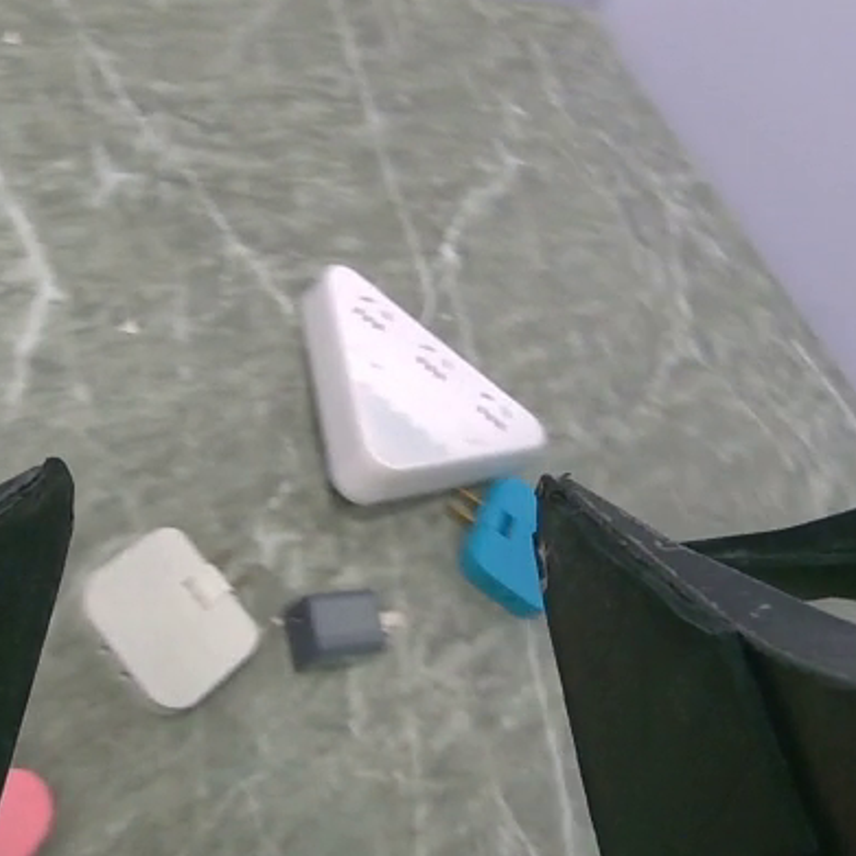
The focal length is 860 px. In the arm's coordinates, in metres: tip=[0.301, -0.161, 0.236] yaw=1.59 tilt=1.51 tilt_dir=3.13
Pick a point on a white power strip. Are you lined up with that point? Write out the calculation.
White power strip: at (412, 417)
Spot straight below the gripper: (53, 753)
Error right in the image ≈ 0.131 m
Error up in the image ≈ 0.159 m
Image right, in the arm's axes = (cos(yaw), sin(yaw)) = (cos(1.59), sin(1.59)) = (-0.019, 1.000)
Image up, in the arm's axes = (-sin(yaw), cos(yaw)) = (-1.000, -0.019)
Move = error right · image right + error up · image up = 0.131 · (-0.019, 1.000) + 0.159 · (-1.000, -0.019) = (-0.161, 0.128) m
Goal = tip + move = (0.301, -0.161) + (-0.161, 0.128) = (0.140, -0.033) m
Distance to move = √((-0.161)² + 0.128²) = 0.206 m
Lined up (within 0.02 m)? 0.206 ≥ 0.02, so no
